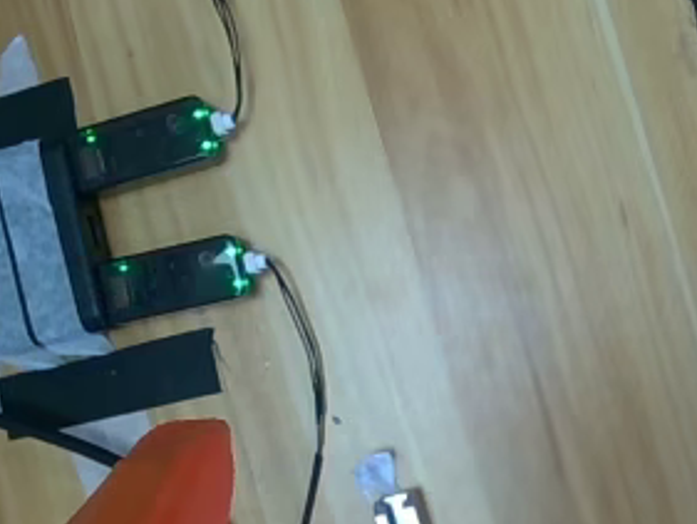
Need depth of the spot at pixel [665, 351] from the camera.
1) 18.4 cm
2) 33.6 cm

2

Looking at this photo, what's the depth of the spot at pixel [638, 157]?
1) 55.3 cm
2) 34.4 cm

2

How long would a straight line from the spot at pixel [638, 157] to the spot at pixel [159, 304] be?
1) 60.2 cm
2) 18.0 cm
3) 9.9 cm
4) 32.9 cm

2

